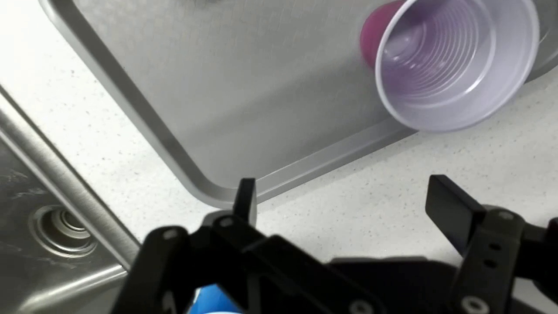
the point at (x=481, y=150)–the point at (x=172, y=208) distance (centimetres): 35
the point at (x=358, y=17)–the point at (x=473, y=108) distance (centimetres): 12
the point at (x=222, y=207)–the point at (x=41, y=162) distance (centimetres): 21
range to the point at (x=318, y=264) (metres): 0.09
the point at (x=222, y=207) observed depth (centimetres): 36
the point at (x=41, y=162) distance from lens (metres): 0.36
